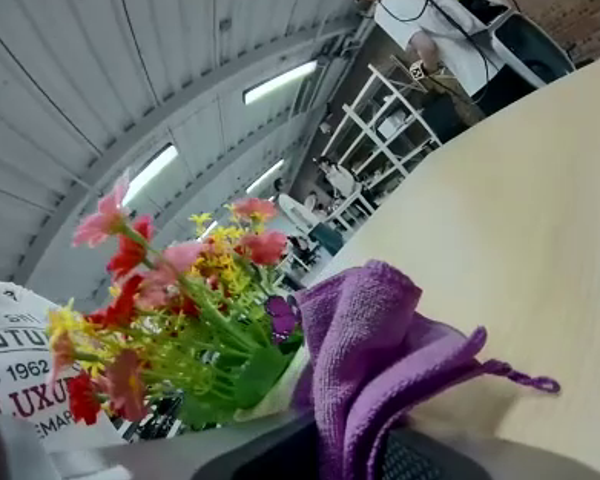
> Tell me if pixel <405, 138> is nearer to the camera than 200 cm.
No
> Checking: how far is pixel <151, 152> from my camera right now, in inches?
About 110.2 in
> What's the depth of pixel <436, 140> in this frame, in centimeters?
About 318.1 cm
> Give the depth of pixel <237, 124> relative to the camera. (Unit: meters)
About 4.164 m
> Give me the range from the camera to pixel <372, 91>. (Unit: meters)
About 3.888 m
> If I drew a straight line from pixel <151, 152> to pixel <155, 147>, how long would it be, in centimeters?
About 7.8 cm
